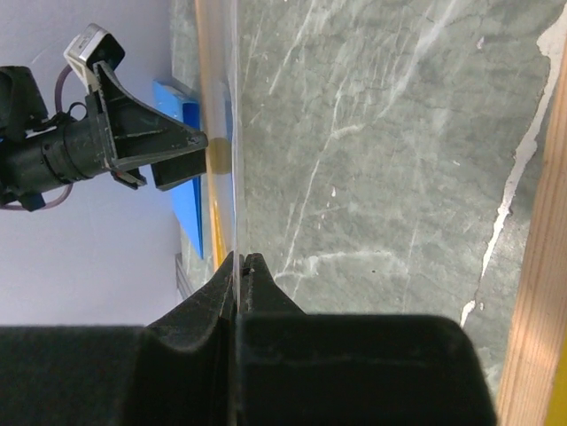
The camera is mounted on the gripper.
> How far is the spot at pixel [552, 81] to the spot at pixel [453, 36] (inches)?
1.7 in
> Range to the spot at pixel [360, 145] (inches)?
8.2 in
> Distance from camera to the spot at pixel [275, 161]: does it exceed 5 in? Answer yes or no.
yes
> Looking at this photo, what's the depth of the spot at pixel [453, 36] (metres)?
0.151 m
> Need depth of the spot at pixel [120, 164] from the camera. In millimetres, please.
324 mm
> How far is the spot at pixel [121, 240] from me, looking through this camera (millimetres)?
647 mm
